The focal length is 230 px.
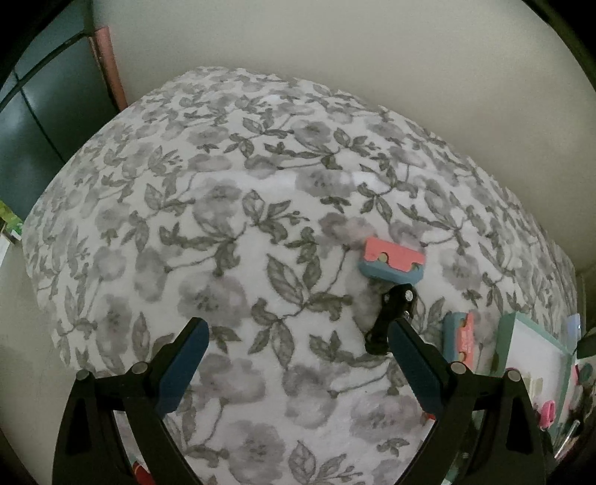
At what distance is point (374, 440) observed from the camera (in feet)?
0.51

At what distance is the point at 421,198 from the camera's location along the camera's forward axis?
27.1cm

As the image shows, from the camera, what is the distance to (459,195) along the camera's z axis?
284mm

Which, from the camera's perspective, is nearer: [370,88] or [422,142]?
[422,142]

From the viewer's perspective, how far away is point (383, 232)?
0.812 ft

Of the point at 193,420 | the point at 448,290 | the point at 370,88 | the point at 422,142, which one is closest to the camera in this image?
the point at 193,420

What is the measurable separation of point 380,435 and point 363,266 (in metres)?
0.17

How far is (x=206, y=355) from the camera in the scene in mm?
185

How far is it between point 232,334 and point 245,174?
18.5 centimetres

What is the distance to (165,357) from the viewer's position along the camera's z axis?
0.07 meters

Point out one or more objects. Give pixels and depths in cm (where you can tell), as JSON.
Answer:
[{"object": "small box", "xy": [391, 261], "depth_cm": 21.3}, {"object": "car", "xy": [391, 317]}]

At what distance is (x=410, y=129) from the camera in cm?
34.5

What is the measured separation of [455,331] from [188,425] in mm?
278

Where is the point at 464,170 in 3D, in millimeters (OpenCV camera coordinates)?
(305, -157, 313)

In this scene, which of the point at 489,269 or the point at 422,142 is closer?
the point at 489,269

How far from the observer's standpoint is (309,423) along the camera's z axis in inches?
6.47

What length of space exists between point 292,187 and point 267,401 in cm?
22.6

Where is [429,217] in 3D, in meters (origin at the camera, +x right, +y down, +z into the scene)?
(0.172, -0.050, 0.259)
